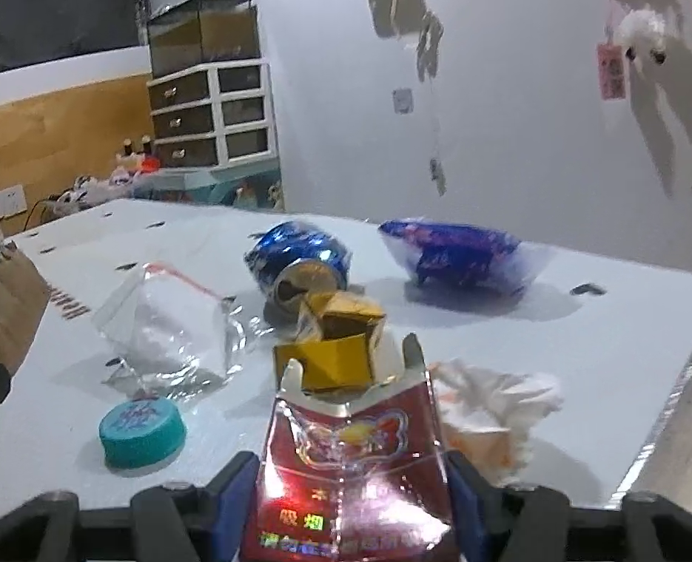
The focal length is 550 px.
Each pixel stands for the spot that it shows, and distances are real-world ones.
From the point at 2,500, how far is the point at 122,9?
1.937 m

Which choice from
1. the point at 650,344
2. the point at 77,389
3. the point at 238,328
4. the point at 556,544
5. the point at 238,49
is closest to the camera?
the point at 556,544

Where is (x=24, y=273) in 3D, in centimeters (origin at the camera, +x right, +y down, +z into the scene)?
(-14.5, -0.6, 21.9)

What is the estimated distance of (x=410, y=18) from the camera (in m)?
1.117

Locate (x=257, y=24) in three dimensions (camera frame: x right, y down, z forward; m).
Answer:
(-0.254, -0.742, 1.454)

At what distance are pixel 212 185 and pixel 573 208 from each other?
912 mm

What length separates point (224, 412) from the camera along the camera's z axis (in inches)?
12.20

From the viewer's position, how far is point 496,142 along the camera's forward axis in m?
1.081

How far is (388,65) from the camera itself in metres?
1.204

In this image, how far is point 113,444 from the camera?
0.867ft

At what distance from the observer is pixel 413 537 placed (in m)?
0.103

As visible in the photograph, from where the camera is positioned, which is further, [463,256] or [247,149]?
[247,149]

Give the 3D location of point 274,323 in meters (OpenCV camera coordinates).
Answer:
(-0.055, 0.032, 0.423)

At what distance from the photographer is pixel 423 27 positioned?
110.4 centimetres

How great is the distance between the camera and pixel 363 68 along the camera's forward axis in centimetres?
125.7

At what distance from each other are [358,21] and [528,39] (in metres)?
0.440

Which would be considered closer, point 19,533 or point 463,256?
point 19,533

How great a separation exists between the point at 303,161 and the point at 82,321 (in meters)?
1.089

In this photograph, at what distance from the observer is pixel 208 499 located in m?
0.097

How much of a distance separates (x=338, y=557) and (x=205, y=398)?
9.58 inches

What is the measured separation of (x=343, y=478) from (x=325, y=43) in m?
1.364

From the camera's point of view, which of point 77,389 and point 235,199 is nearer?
point 77,389

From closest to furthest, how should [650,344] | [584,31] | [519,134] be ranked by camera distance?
[650,344]
[584,31]
[519,134]
